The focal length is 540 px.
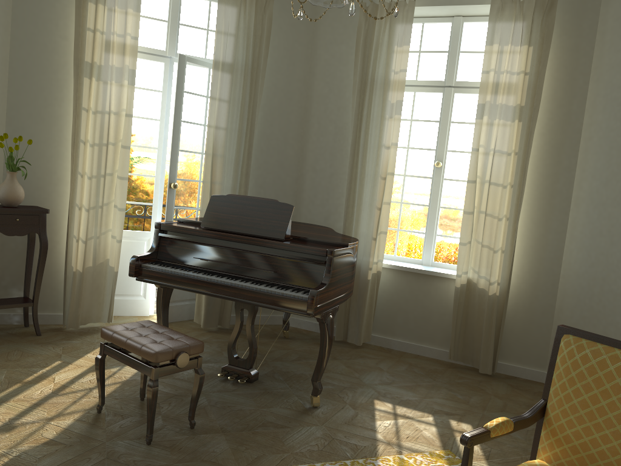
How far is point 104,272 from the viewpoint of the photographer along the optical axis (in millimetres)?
5144

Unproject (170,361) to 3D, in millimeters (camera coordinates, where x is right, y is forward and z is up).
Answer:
(-810, 3102, -743)

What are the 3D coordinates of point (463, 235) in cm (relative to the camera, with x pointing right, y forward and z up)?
(142, 500, -2)

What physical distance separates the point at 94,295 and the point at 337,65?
333 centimetres

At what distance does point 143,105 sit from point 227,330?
2.44 meters

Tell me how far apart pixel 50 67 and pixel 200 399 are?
327 cm

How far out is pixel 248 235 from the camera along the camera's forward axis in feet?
13.0

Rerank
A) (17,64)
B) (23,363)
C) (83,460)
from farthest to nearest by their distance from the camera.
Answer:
1. (17,64)
2. (23,363)
3. (83,460)

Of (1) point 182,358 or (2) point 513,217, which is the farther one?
(2) point 513,217

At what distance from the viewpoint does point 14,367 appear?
13.1 ft

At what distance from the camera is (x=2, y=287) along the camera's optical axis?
16.1 feet

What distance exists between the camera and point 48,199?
496 centimetres

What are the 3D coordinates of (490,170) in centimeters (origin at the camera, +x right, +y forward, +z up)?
(163, 487, 56)

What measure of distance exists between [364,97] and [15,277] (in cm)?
371

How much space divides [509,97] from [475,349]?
232 cm

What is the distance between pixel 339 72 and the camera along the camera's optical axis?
220 inches

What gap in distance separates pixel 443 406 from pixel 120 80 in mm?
3945

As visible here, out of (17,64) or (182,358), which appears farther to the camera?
(17,64)

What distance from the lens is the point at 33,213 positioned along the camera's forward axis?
4.57 meters

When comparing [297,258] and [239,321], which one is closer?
[297,258]

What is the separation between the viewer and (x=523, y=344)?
197 inches

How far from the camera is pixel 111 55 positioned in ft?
15.9

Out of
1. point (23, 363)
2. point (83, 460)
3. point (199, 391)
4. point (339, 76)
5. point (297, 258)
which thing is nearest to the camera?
point (83, 460)
